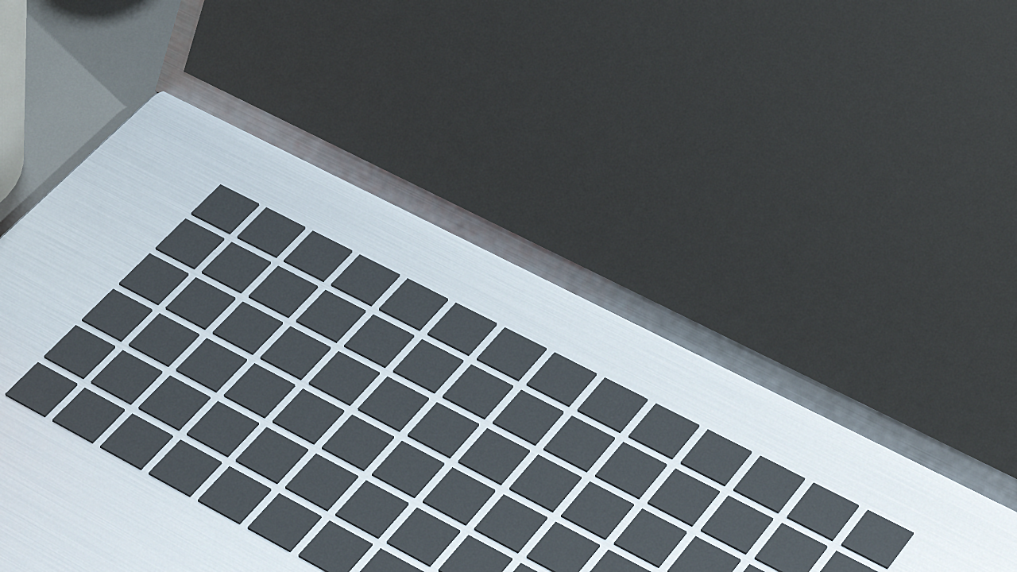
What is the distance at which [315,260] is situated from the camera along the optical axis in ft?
3.48

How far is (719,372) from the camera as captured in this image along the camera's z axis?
40.55 inches

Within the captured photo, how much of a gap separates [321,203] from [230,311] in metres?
0.06

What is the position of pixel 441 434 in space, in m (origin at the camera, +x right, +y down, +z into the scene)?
(-0.021, 0.046, 1.011)

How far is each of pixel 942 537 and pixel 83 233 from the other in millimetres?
299

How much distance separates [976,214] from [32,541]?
11.86 inches

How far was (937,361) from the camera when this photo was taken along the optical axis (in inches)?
39.22

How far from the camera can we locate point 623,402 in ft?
3.35

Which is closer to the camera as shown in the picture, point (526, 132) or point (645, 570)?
point (645, 570)

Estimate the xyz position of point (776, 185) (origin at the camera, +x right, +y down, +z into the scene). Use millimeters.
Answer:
(83, -31, 1013)

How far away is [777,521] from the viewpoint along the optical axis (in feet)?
3.25

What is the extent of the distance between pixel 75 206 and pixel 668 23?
209mm

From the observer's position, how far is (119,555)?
3.215ft

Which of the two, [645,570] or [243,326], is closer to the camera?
[645,570]

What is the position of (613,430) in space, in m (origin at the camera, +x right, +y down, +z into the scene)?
(0.033, 0.045, 1.014)

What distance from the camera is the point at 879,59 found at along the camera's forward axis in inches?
38.97

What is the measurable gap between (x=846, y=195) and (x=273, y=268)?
0.19m

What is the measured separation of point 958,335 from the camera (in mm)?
992

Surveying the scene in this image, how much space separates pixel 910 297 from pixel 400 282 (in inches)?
6.63

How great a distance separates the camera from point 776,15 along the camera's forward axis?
3.293 ft
